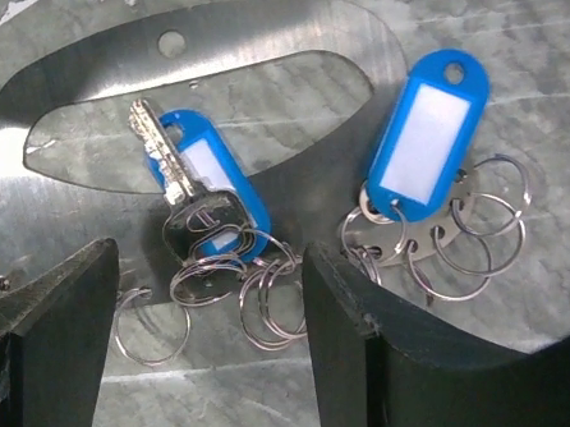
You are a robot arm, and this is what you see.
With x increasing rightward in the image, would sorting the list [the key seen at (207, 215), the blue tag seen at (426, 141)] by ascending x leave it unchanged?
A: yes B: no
A
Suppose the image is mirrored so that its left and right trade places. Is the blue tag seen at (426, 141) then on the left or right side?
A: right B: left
B
